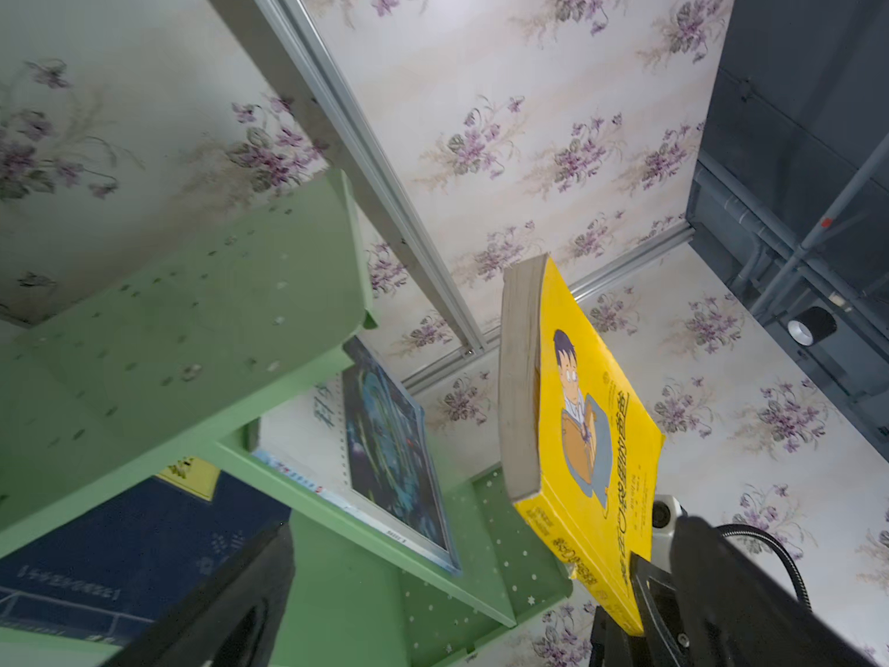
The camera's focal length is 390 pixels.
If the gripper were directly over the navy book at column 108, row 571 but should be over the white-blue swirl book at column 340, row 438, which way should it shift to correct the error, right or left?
right
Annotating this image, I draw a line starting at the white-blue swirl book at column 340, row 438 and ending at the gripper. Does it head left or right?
right
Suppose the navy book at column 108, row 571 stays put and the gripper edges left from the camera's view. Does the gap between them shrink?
yes
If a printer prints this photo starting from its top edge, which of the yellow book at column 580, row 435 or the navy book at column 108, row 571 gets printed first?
the yellow book
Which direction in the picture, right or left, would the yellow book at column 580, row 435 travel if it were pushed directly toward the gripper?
left
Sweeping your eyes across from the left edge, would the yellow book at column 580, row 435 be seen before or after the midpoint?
after
